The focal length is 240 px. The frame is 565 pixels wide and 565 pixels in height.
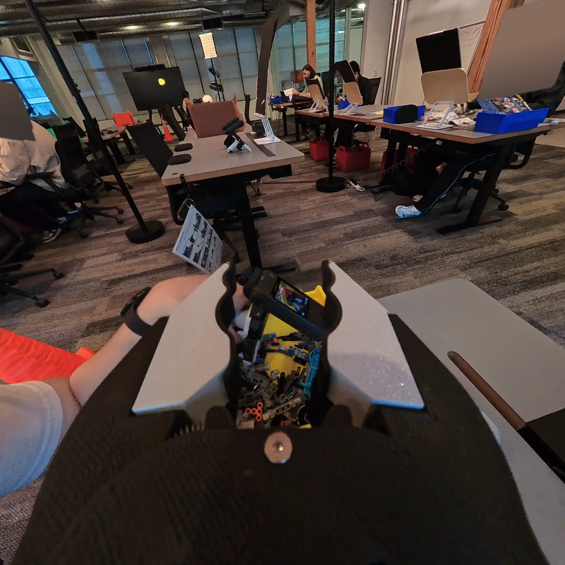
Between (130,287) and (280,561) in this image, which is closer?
(280,561)

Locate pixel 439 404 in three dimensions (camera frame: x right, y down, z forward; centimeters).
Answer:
(4.1, 3.2, 6.2)

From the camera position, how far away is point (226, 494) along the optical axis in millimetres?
44

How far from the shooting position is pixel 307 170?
12.193 feet

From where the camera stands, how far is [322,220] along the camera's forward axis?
2376mm

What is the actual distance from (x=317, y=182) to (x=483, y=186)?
173.2 cm

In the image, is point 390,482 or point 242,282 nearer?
point 390,482

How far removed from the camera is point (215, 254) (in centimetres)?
151.9

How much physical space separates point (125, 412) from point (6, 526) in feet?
4.814

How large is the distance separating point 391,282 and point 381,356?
5.441 ft

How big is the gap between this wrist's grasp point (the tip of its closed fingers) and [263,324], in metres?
0.153

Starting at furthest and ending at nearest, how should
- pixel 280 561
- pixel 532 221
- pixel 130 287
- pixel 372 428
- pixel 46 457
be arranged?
pixel 532 221 → pixel 130 287 → pixel 46 457 → pixel 372 428 → pixel 280 561

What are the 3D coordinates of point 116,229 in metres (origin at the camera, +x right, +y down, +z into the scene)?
(-1.908, -0.609, 2.732)

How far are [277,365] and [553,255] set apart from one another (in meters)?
2.233

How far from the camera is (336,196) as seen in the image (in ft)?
9.223

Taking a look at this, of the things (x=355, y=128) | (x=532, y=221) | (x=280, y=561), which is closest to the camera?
(x=280, y=561)

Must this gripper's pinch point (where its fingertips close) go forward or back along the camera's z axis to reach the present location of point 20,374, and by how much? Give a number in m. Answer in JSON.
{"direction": "forward", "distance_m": 0.821}

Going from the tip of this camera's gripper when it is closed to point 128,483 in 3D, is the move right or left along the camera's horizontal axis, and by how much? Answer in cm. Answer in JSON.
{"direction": "left", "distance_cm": 2.8}

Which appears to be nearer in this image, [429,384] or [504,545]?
[504,545]

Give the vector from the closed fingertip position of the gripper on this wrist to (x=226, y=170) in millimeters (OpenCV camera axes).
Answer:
(-286, -561, 1063)

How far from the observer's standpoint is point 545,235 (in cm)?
179.6

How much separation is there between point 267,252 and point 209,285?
1.951 meters

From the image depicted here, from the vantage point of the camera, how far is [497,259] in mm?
1645

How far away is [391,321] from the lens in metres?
0.089

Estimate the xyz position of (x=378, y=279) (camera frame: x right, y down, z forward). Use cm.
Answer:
(65.8, -2.1, 162.5)

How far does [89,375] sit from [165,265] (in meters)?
1.912

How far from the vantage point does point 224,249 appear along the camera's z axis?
7.021ft
